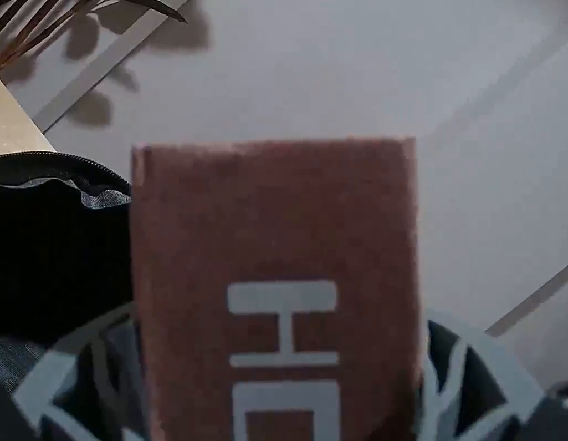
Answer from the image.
Which has the larger distance to the camera, the spot at [241, 14] or the spot at [27, 138]? Reply in plain English.
=> Of the spot at [241, 14] and the spot at [27, 138], the one with the larger depth is the spot at [241, 14].
In this photo, does the spot at [56, 70] lie less than 0.6 metres from the point the shot was taken from?
=> no
What's the depth of the spot at [153, 49] in this frame? Roughly is fine. Reply in plain English.
=> The estimated depth of the spot at [153, 49] from the camera is 1.6 metres.
Range to the spot at [93, 36]? Roughly is fine. Reply in plain English.
=> In this image, the depth of the spot at [93, 36] is roughly 1.4 metres.
What's the range from the camera to the spot at [499, 245]? Roughly is fine. Reply in plain English.
=> The range from the camera to the spot at [499, 245] is 1.5 metres.
